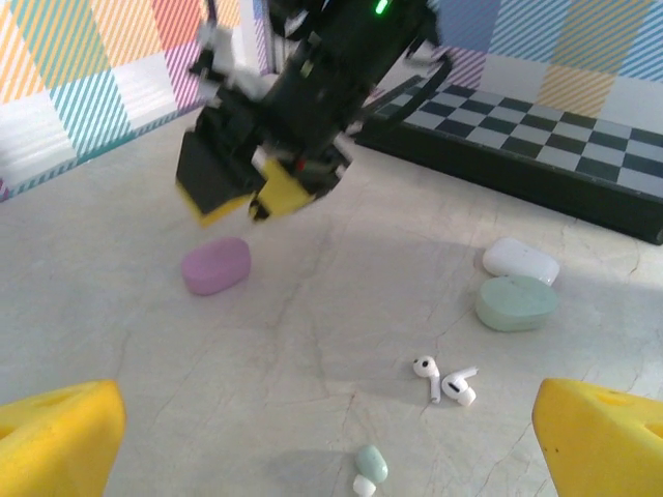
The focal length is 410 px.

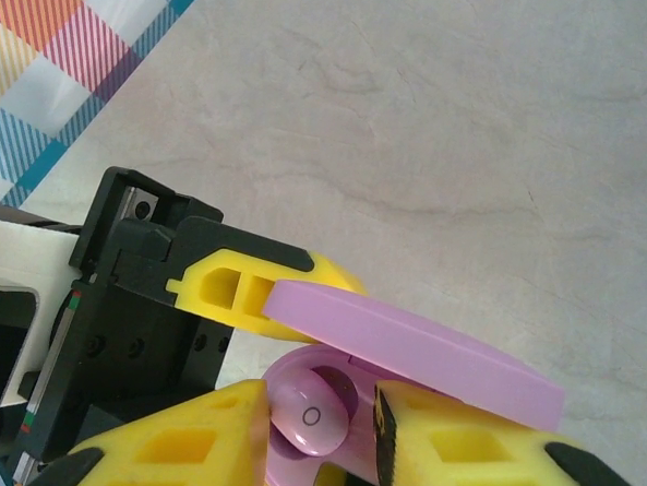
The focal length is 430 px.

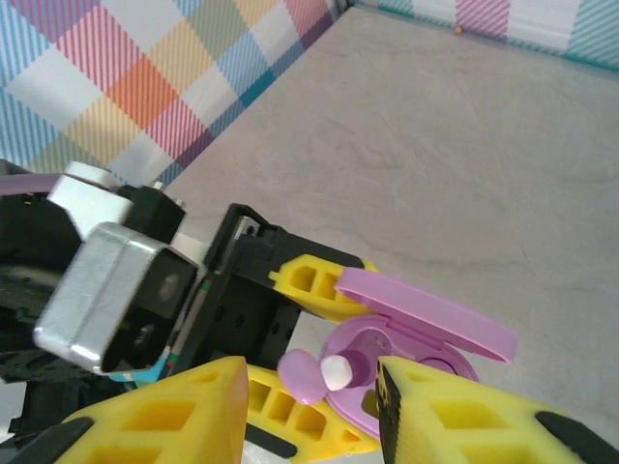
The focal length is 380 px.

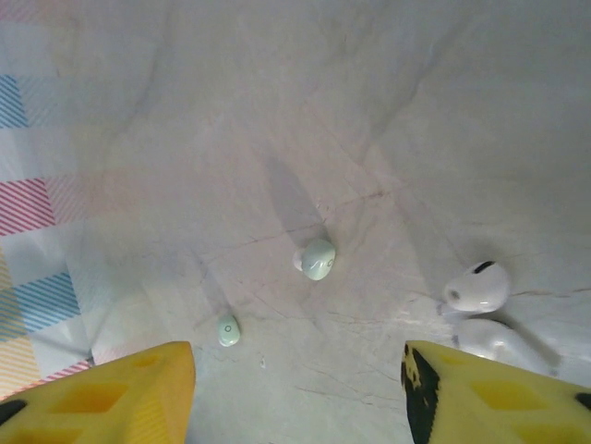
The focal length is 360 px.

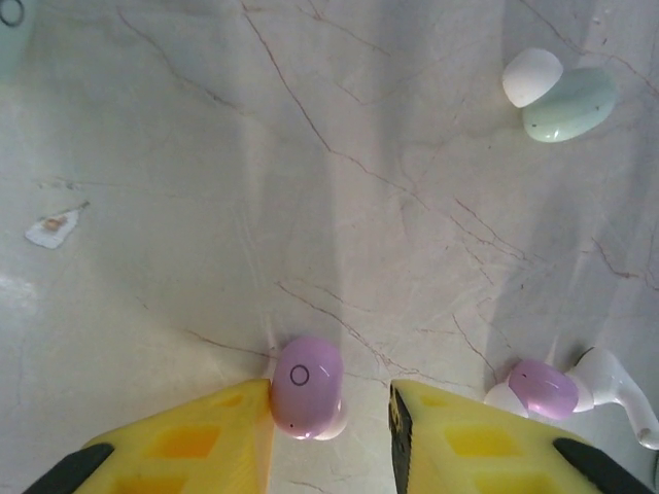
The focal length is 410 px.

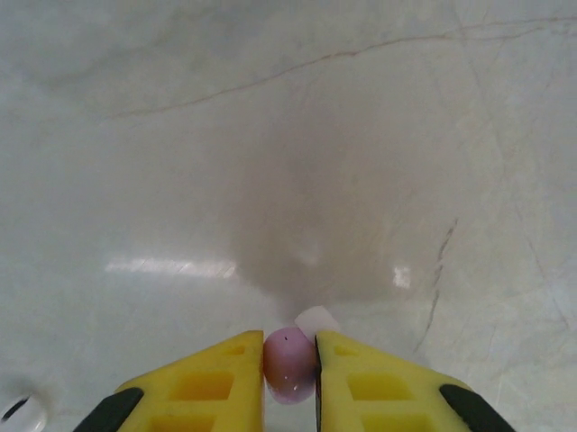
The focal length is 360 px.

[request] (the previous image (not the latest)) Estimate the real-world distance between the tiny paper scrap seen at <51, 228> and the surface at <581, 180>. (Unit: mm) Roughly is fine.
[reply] 131 millimetres
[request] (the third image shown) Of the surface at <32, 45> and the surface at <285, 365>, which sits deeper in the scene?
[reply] The surface at <32, 45>
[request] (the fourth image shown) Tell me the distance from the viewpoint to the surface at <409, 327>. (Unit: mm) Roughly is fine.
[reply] 164 millimetres
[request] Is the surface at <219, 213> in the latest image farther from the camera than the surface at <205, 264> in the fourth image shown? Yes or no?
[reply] No
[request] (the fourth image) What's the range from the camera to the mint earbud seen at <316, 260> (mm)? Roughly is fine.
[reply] 181 millimetres
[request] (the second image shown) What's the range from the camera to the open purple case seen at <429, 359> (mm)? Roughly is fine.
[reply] 69 millimetres
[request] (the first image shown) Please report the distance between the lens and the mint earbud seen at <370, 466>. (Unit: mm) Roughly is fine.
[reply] 229 millimetres
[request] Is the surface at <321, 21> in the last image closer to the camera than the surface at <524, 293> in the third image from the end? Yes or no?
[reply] Yes
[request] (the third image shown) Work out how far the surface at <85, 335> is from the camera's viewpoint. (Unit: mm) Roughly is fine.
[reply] 104 millimetres
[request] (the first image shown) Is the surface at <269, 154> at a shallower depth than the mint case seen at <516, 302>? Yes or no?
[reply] Yes
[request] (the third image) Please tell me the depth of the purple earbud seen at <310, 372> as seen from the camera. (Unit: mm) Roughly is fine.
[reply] 136 millimetres
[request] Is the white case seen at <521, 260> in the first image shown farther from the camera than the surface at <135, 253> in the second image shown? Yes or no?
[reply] Yes
